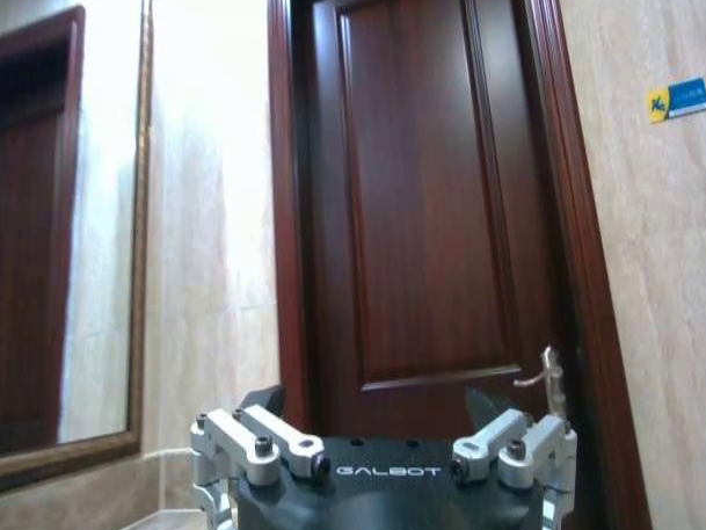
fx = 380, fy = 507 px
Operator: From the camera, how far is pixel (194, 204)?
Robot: Approx. 117.9cm.
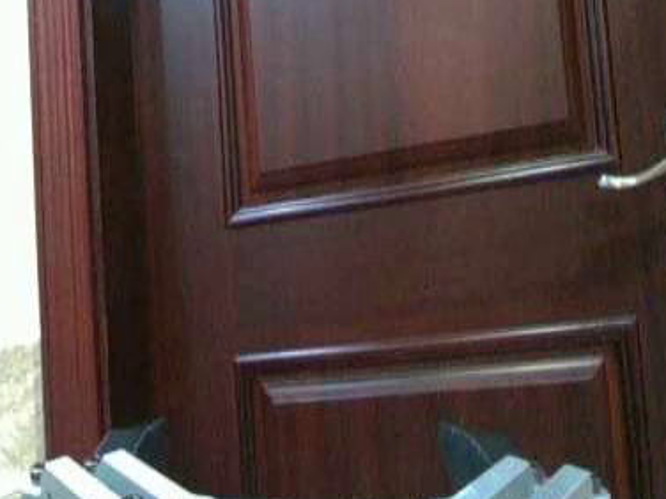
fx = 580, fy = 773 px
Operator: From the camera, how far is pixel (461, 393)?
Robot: Approx. 65.0cm.
